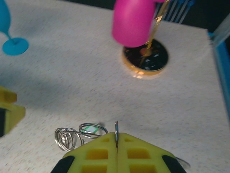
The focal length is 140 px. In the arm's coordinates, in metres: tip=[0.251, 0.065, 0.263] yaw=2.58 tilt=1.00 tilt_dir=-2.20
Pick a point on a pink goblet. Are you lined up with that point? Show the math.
Pink goblet: at (133, 20)
Going straight down, the gripper lands at: (105, 162)
Error right in the image ≈ 0.034 m
Error up in the image ≈ 0.212 m
Image right, in the arm's axes = (cos(yaw), sin(yaw)) = (cos(2.58), sin(2.58)) = (-0.846, 0.533)
Image up, in the arm's axes = (-sin(yaw), cos(yaw)) = (-0.533, -0.846)
Move = error right × image right + error up × image up = 0.034 × (-0.846, 0.533) + 0.212 × (-0.533, -0.846) = (-0.142, -0.161) m
Goal = tip + move = (0.251, 0.065) + (-0.142, -0.161) = (0.109, -0.096) m
Length of the move = √((-0.142)² + (-0.161)²) = 0.215 m
Lined up (within 0.02 m)? 0.215 ≥ 0.02, so no
